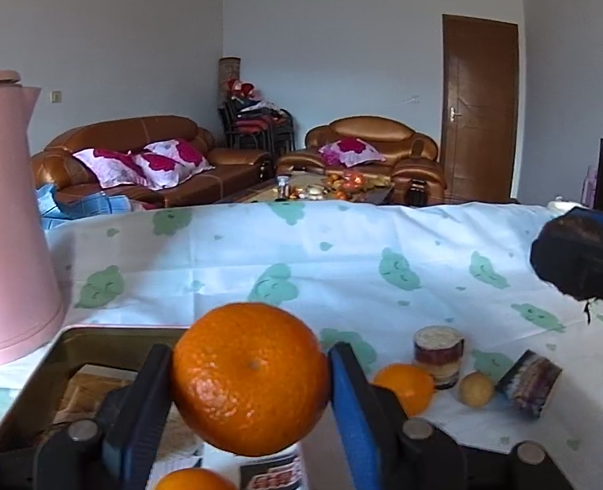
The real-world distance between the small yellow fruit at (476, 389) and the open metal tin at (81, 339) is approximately 26.8 cm.
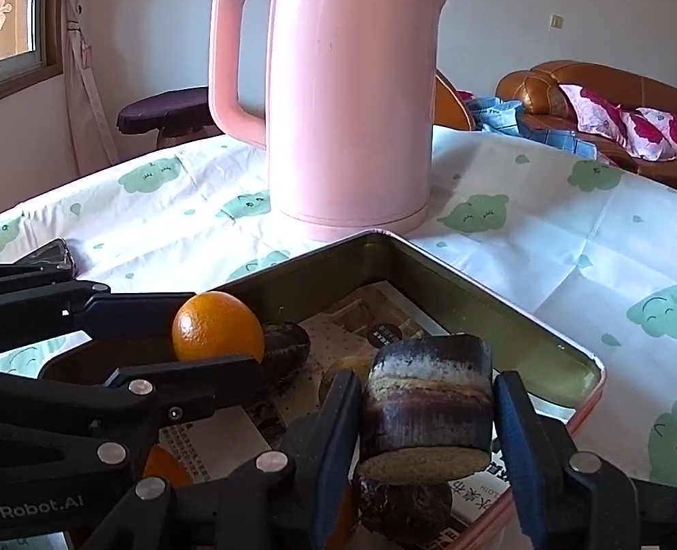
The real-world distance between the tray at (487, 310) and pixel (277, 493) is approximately 14.4 cm.
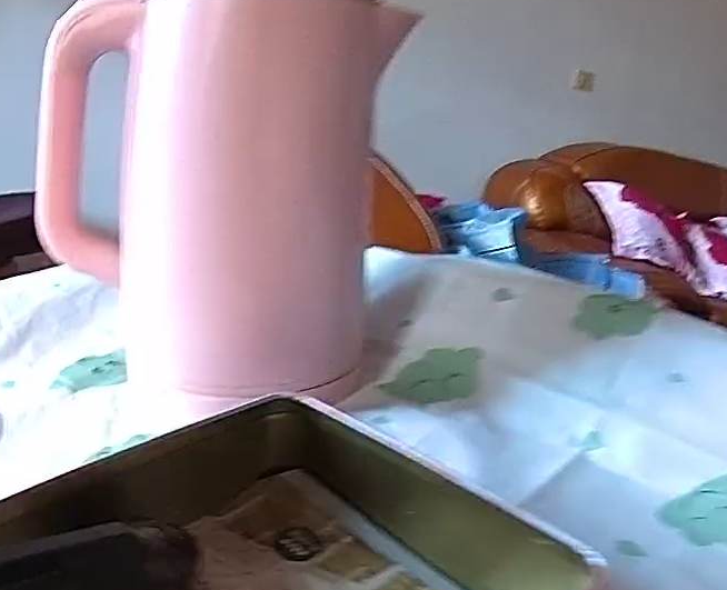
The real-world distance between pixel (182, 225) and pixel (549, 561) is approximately 23.0 cm.
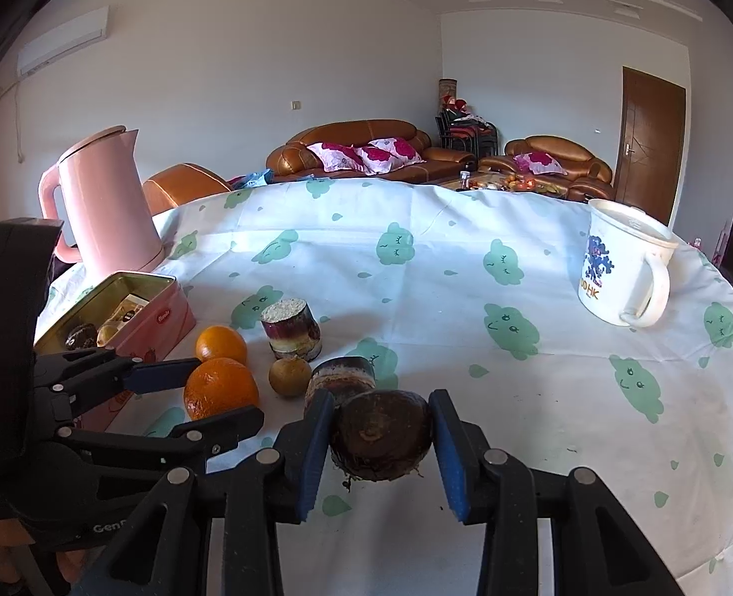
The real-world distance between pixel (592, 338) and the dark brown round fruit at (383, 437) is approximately 21.2 cm.
